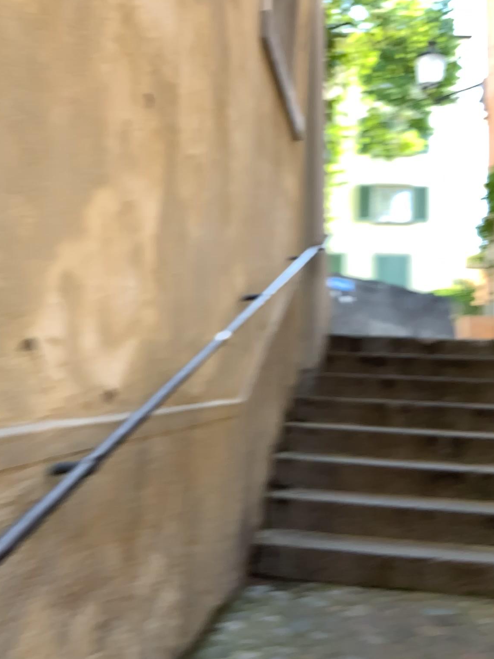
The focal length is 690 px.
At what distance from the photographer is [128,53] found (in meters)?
1.67

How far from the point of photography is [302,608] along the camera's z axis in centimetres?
265

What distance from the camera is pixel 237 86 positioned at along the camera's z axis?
9.71ft

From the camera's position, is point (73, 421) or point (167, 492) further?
point (167, 492)

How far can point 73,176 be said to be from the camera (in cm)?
139

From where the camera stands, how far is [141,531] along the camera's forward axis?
70.0 inches

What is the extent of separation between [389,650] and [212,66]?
210 centimetres

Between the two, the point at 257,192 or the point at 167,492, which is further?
the point at 257,192

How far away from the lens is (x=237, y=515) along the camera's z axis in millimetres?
3003

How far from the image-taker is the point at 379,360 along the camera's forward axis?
4895 millimetres

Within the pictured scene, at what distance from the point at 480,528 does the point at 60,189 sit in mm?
2715

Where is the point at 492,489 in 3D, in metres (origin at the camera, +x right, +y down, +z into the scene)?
(1.25, 0.81, 3.59)

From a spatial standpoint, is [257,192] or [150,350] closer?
[150,350]

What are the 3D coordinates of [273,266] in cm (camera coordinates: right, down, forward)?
(16, -37, 407)

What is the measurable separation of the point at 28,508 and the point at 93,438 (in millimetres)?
286

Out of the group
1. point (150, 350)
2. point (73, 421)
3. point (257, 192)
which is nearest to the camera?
point (73, 421)

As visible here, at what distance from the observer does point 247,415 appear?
3.20m

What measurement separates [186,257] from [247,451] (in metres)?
1.29

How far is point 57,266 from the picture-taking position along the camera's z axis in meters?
1.33

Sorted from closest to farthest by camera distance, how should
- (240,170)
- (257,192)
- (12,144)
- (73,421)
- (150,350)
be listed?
(12,144)
(73,421)
(150,350)
(240,170)
(257,192)

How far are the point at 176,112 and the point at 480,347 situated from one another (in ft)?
11.4

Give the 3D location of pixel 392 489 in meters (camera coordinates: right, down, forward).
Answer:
(0.75, 0.82, 3.61)

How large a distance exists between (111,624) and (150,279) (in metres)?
0.85
